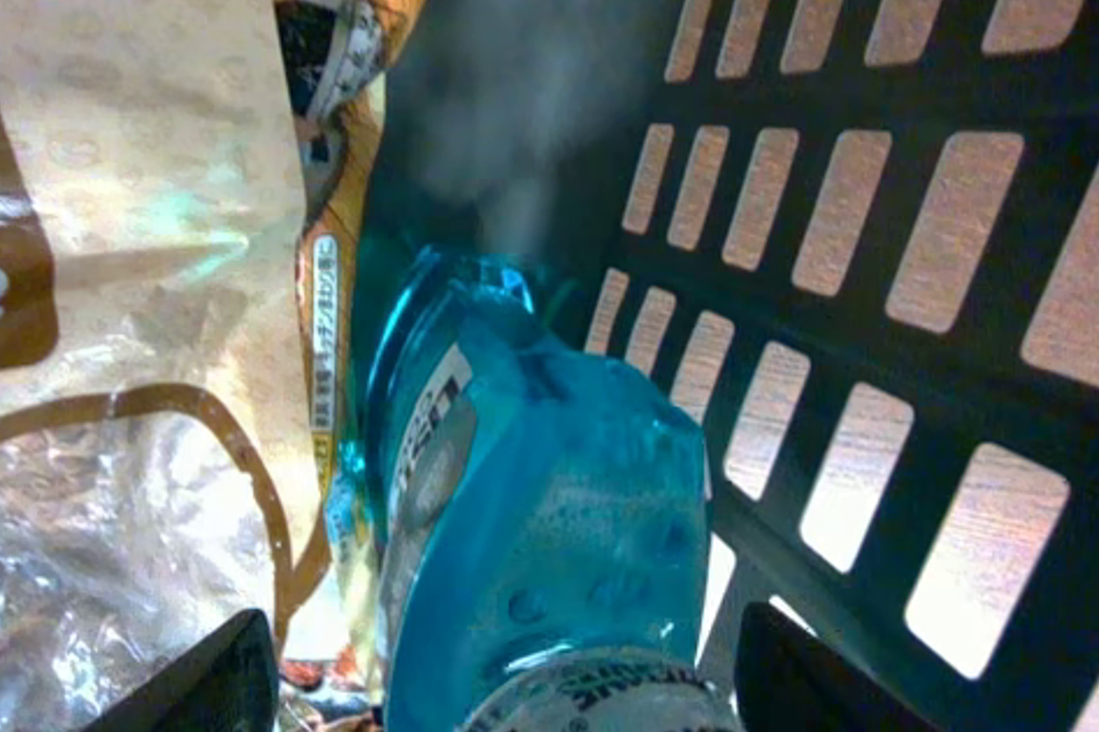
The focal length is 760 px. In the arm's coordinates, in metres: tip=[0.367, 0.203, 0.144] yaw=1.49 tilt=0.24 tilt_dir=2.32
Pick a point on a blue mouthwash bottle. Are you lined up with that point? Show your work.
Blue mouthwash bottle: at (533, 496)
Going straight down, the gripper lands at: (502, 647)
Gap right in the image ~ 0.003 m
Gap up in the image ~ 0.023 m
Image right, in the arm's axes = (cos(yaw), sin(yaw)) = (cos(1.49), sin(1.49)) = (0.081, 0.997)
Image up, in the arm's axes = (-sin(yaw), cos(yaw)) = (-0.997, 0.081)
Move = gap right * image right + gap up * image up = 0.003 * (0.081, 0.997) + 0.023 * (-0.997, 0.081) = (-0.023, 0.005) m
New position = tip + move = (0.367, 0.203) + (-0.023, 0.005) = (0.344, 0.208) m
Length of the move = sqrt((-0.023)**2 + 0.005**2) = 0.024 m
Lined up (within 0.02 m)? 0.024 >= 0.02, so no
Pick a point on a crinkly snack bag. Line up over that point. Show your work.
Crinkly snack bag: at (47, 403)
Going straight down, the gripper lands at: (502, 647)
Gap right in the image ~ -0.075 m
Gap up in the image ~ 0.017 m
Image right, in the arm's axes = (cos(yaw), sin(yaw)) = (cos(1.49), sin(1.49)) = (0.081, 0.997)
Image up, in the arm's axes = (-sin(yaw), cos(yaw)) = (-0.997, 0.081)
Move = gap right * image right + gap up * image up = -0.075 * (0.081, 0.997) + 0.017 * (-0.997, 0.081) = (-0.023, -0.073) m
New position = tip + move = (0.367, 0.203) + (-0.023, -0.073) = (0.344, 0.130) m
Length of the move = sqrt((-0.023)**2 + (-0.073)**2) = 0.077 m
Lined up before moving (within 0.02 m)? 0.077 >= 0.02, so no
